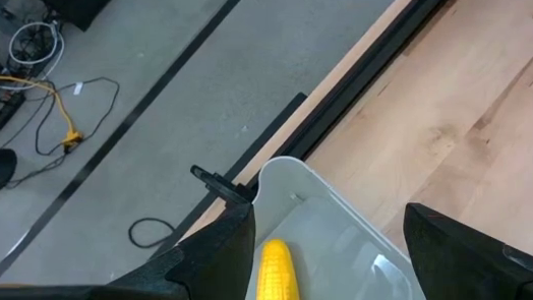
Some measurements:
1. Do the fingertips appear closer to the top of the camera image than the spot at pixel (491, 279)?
yes
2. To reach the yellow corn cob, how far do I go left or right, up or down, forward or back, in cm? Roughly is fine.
3 cm left / 12 cm down / 10 cm forward
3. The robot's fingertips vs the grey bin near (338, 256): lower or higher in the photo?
higher
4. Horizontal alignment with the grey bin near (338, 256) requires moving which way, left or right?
right
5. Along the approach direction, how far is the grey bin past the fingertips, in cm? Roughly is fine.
~13 cm
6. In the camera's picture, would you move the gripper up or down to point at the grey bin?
down
